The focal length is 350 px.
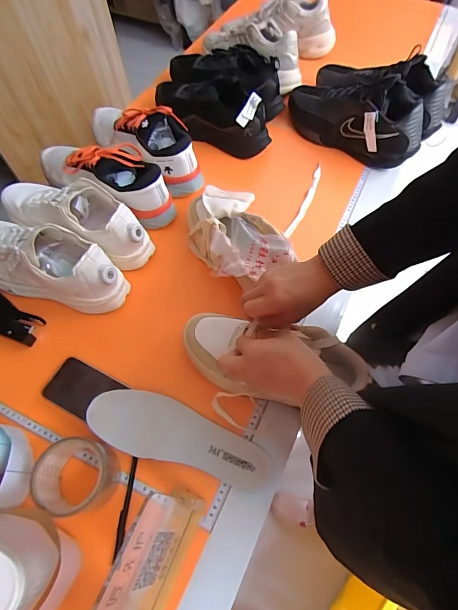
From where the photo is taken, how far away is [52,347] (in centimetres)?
55.7

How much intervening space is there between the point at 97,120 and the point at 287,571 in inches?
51.68

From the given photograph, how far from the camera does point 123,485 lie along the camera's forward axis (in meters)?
0.466

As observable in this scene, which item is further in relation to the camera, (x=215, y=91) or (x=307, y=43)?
(x=307, y=43)

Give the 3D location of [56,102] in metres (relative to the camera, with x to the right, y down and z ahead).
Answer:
(-0.781, -0.918, 1.650)

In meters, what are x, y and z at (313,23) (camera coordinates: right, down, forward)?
(0.210, -0.687, 0.869)

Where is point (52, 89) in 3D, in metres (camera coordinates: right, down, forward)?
(-0.783, -0.958, 1.625)

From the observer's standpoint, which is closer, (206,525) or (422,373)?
(422,373)

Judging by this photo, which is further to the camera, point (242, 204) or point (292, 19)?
point (292, 19)

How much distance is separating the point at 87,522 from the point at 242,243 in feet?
1.372

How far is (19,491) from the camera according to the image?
1.449ft

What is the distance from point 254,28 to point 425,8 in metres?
0.806

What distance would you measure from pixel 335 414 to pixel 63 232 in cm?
47.5

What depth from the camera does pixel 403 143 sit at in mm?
682

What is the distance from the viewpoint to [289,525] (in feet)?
3.463

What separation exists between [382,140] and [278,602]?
1.261 meters

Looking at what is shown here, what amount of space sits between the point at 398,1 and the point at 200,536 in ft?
5.212

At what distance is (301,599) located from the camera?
1.001 m

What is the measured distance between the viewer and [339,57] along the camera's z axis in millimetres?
1242

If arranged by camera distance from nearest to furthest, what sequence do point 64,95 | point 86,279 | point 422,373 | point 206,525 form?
1. point 422,373
2. point 206,525
3. point 86,279
4. point 64,95

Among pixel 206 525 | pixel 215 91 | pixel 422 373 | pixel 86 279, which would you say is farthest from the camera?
pixel 215 91

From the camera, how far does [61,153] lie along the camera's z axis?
695 mm

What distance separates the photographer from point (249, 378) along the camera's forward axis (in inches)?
16.41
